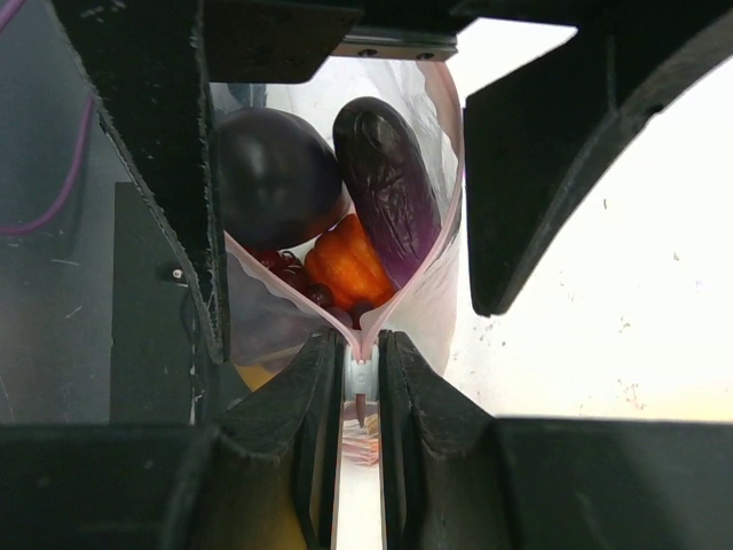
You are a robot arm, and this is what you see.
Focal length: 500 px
### how far away is point (203, 234) from the camera in this shot
I need it in millimeters. A rough figure will do.
It's about 106 mm away.

### Depth ordering question: point (623, 410) in front of point (514, 438) relative to the camera?
Nope

### Along the viewing direction, how far away is point (598, 298), in millimeters? A rough figure will do.
Its depth is about 496 mm.

### the depth at point (44, 110), in millimeters? A rough figure will do.
I'd say 462 mm.

### Need depth of point (692, 183) from the camera. I need it in millimeters. A rough figure will do.
Estimated at 528 mm.

